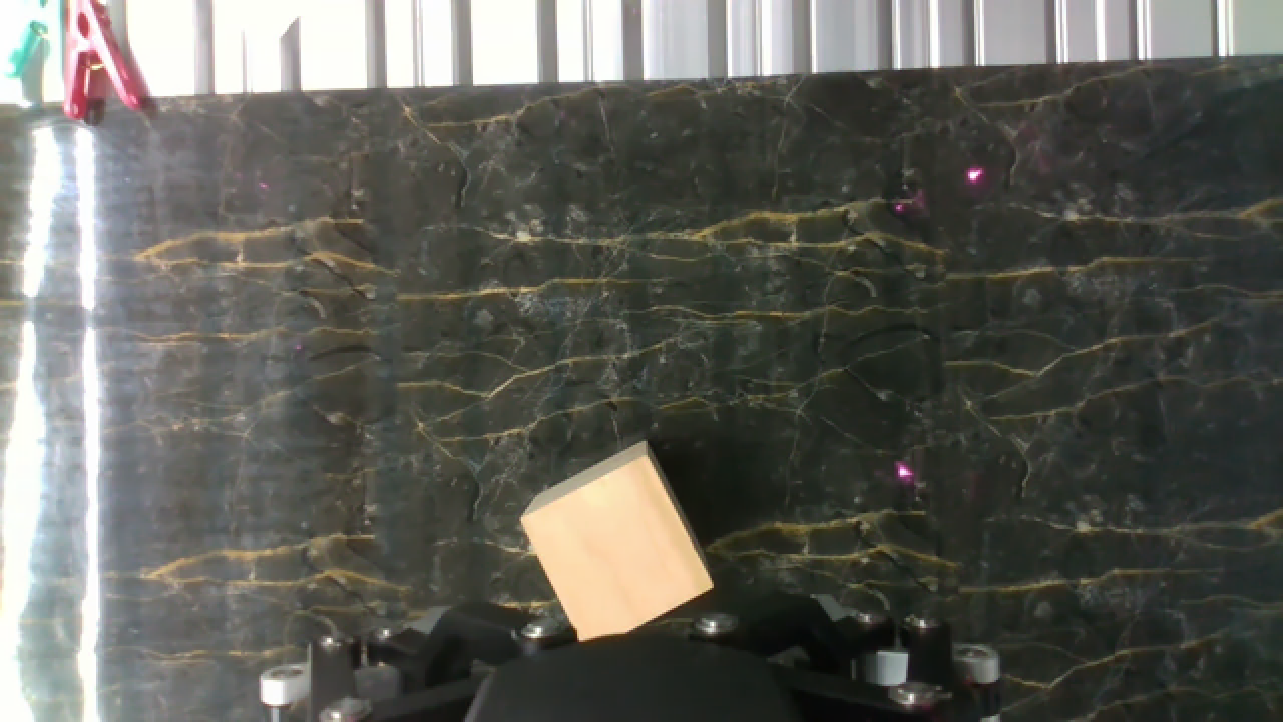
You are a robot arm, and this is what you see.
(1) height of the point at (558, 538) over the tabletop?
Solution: approx. 5.9 centimeters
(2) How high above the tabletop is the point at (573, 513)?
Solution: approx. 5.9 centimeters
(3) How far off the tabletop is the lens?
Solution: approx. 43.1 centimeters
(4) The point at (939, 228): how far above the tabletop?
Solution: approx. 0.0 centimeters
